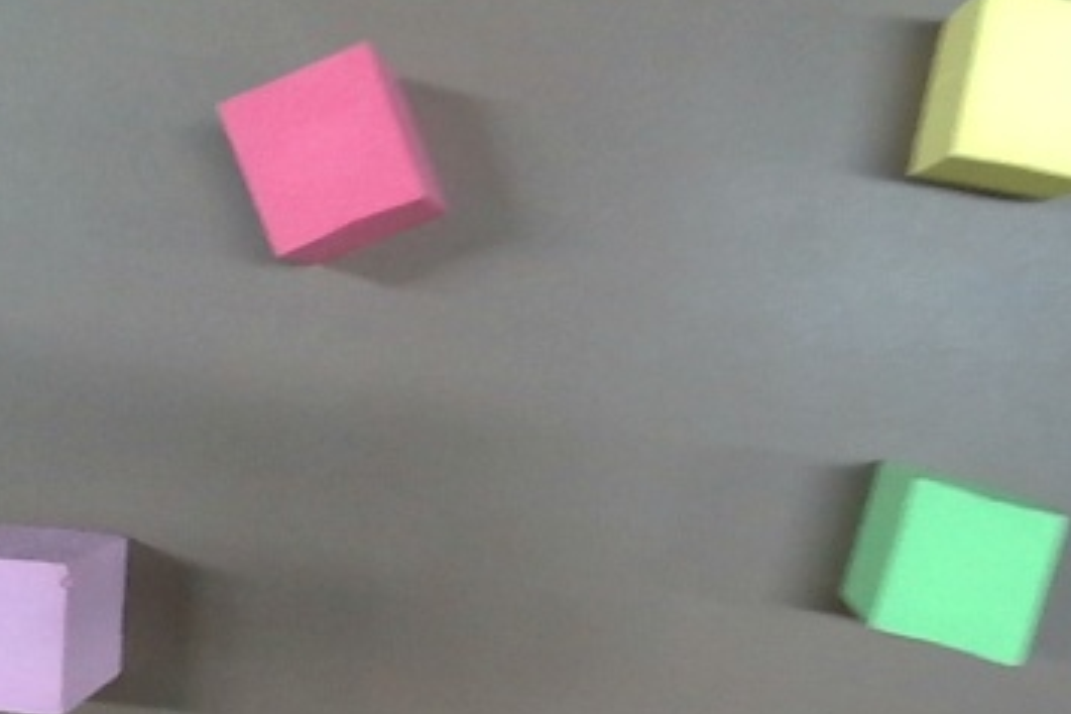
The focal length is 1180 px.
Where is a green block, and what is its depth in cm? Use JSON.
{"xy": [954, 564], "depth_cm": 44.3}
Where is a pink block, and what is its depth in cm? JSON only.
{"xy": [331, 149], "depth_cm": 42.4}
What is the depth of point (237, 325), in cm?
49.5
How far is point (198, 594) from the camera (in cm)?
51.2
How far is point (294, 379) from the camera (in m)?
0.497
